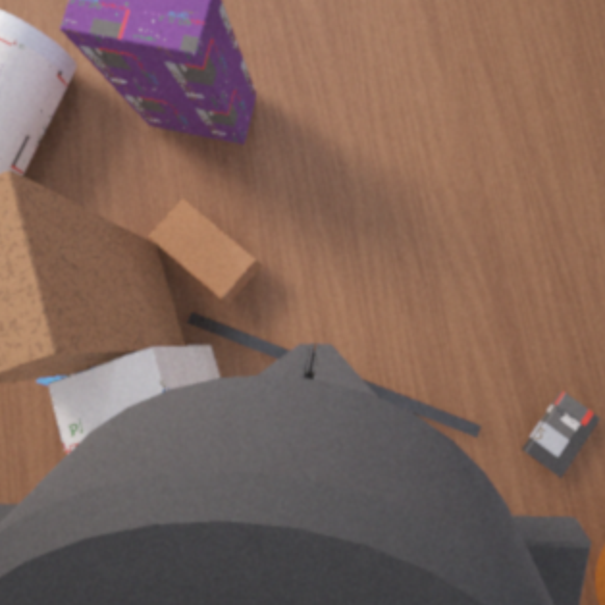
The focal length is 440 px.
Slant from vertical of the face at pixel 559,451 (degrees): 90
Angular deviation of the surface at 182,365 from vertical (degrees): 0
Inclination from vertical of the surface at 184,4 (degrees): 90
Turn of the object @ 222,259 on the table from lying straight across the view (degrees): 41
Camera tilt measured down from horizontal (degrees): 82
